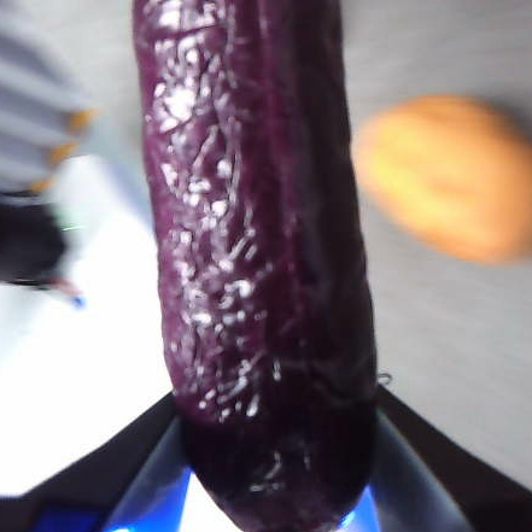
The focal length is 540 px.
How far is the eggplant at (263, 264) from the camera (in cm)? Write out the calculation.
True size: about 3.8 cm
Endpoints: (160, 275), (365, 254)
Size in pixels = sqrt((365 - 160)^2 + (275 - 254)^2) = 206 px
Distance = focal length * true size / size in pixels = 540 * 3.8 / 206 = 10.0 cm
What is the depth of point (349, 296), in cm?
9.8
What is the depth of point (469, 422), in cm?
27.2
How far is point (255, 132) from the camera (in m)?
0.09
